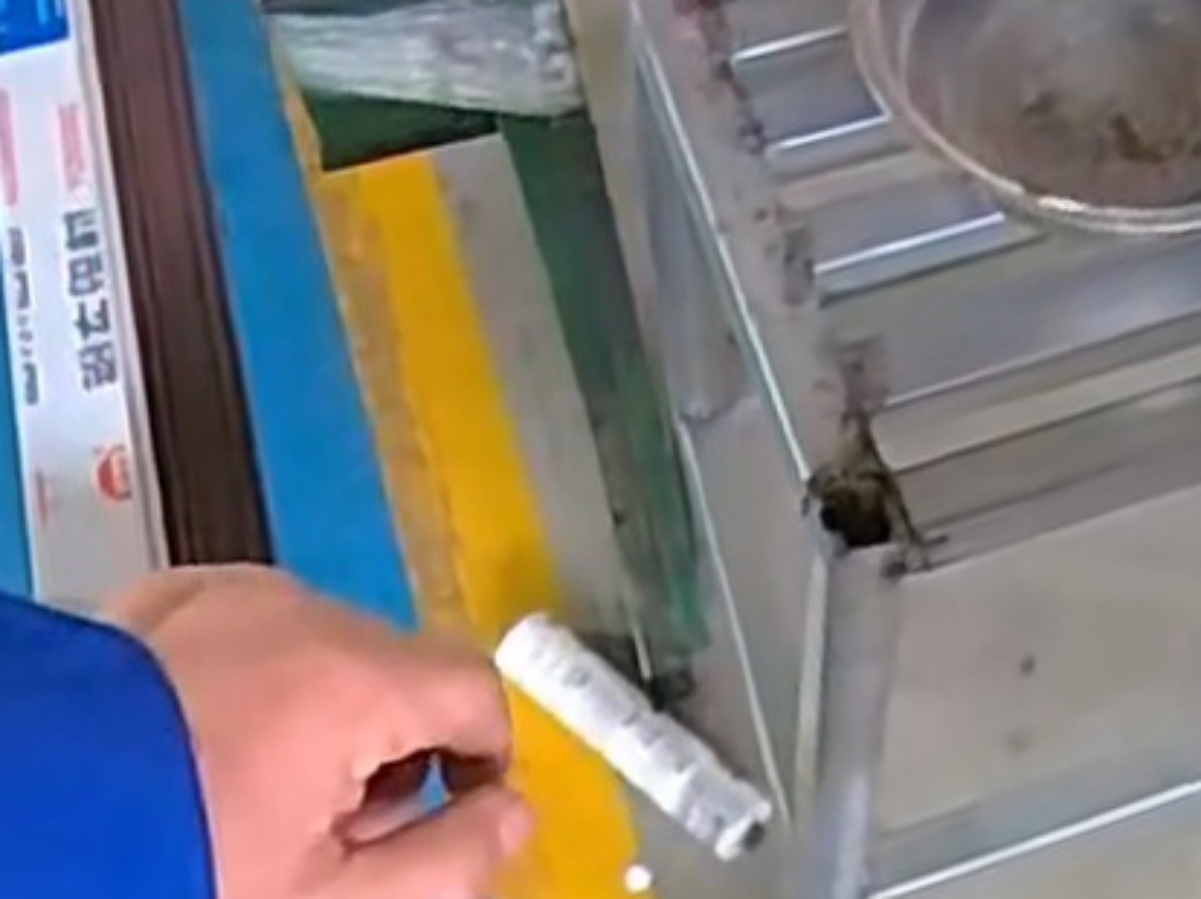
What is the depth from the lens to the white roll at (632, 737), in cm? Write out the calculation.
Opposite edges: (508, 628), (760, 842)
Physical size across the view ≈ 22.5 cm
Size in pixels = sqrt((760 - 508)^2 + (842 - 628)^2) = 331 px
Focal length ≈ 1900 px
Depth = focal length * physical size / size in pixels = 1900 * 22.5 / 331 = 129.2 cm
